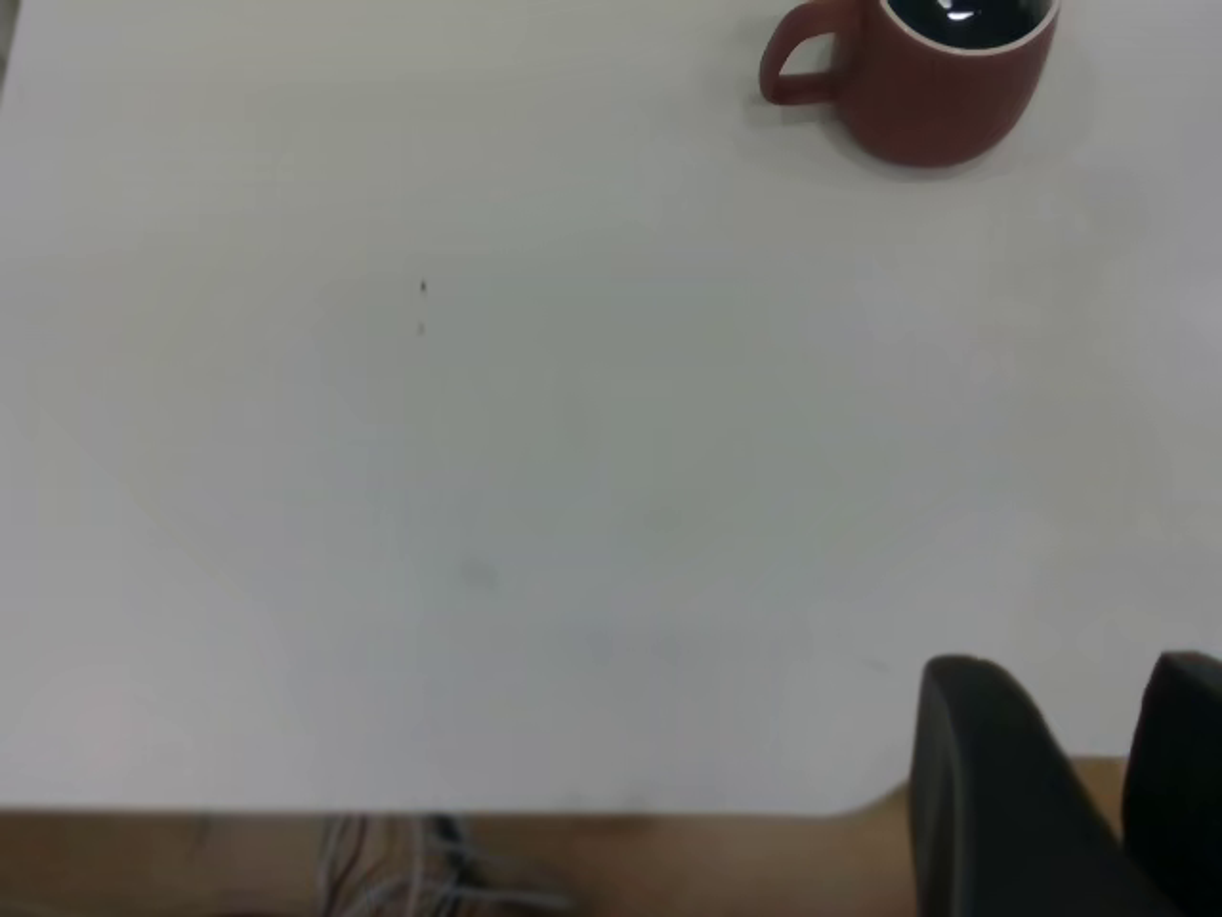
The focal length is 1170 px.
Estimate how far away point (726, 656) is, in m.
0.49
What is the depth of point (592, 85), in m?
0.57
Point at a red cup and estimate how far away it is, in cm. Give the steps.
Location: (930, 79)
Edge pixels: (760, 84), (1035, 84)
Size in pixels = 1035 − 760 = 275 px
Physical size ≈ 11.8 cm
Distance from the camera = focal length × physical size / size in pixels = 1170 × 11.8 / 275 = 50.2 cm
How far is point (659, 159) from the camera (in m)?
0.56
